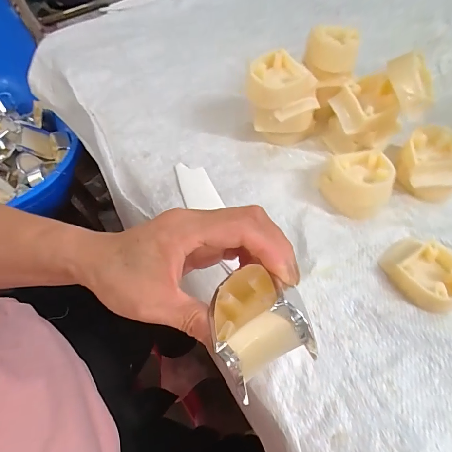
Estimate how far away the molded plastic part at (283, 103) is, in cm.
32.6
